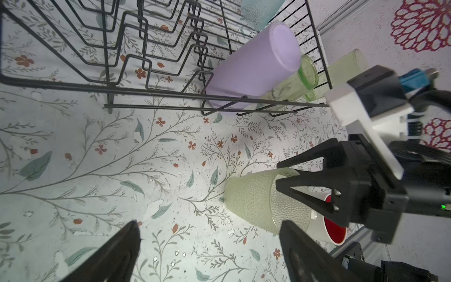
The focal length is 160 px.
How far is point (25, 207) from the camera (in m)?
0.163
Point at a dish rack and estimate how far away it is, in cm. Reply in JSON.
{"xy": [204, 29], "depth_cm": 34.1}
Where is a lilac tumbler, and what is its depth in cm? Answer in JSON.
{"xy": [263, 63], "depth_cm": 18.8}
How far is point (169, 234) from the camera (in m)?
0.224
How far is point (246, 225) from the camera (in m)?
0.290
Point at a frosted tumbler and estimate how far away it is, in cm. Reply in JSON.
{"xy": [254, 200], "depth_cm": 20.6}
